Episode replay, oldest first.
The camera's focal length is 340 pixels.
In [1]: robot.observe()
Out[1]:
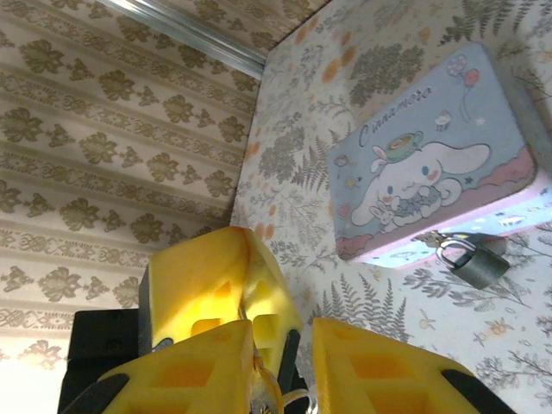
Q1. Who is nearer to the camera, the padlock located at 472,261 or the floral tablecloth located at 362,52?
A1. In this photo, of the padlock located at 472,261 and the floral tablecloth located at 362,52, the one closer to the camera is the padlock.

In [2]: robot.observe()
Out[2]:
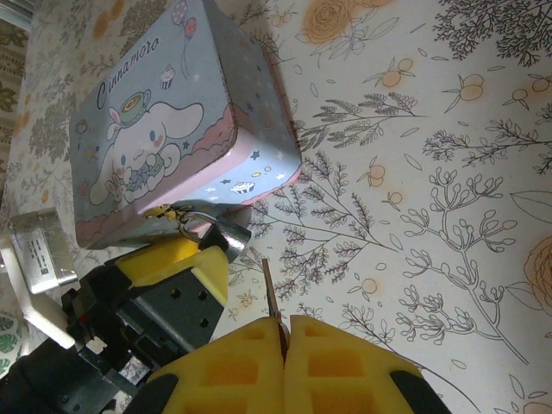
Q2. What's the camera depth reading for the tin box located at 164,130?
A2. Looking through the camera, the tin box located at 164,130 is about 8.4 inches away.

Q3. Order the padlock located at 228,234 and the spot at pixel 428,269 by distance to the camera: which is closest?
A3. In the comparison between the padlock located at 228,234 and the spot at pixel 428,269, the closer to the camera is the spot at pixel 428,269.

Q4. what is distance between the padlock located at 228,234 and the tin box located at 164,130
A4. The distance from the padlock located at 228,234 to the tin box located at 164,130 is 3.3 inches.

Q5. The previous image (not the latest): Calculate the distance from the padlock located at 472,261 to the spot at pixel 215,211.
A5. The direct distance between the padlock located at 472,261 and the spot at pixel 215,211 works out to 25.4 inches.

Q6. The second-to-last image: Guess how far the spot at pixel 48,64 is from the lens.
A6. The photo places the spot at pixel 48,64 at a depth of 25.9 inches.

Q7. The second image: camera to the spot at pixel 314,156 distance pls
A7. From where the picture was taken, the spot at pixel 314,156 is about 9.3 inches away.

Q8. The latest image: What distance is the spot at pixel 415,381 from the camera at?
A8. The camera depth at the spot at pixel 415,381 is 2.4 inches.

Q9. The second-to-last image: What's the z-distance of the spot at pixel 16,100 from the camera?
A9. The spot at pixel 16,100 is at a depth of 24.9 inches.

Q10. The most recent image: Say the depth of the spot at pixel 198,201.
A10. The camera depth at the spot at pixel 198,201 is 8.8 inches.

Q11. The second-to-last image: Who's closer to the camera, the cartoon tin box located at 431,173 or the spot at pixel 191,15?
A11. Of the spot at pixel 191,15 and the cartoon tin box located at 431,173, the one nearer the lens is the cartoon tin box located at 431,173.

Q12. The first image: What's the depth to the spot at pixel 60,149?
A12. The z-distance from the camera to the spot at pixel 60,149 is 26.2 inches.

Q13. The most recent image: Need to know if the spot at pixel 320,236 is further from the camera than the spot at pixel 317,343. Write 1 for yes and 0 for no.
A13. 1

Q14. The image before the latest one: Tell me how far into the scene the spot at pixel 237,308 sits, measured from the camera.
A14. Along the camera's viewing axis, the spot at pixel 237,308 is 4.1 inches out.

